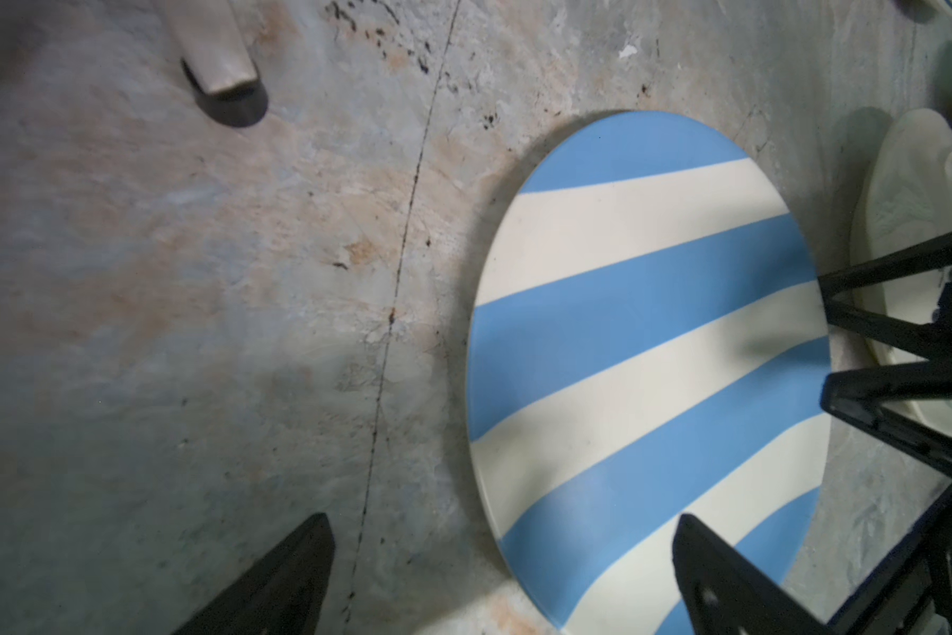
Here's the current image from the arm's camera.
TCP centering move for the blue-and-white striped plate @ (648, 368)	Right by 5.8 cm, then up by 1.1 cm.
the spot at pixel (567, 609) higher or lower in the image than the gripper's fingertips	Lower.
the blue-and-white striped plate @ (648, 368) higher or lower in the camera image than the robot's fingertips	Higher.
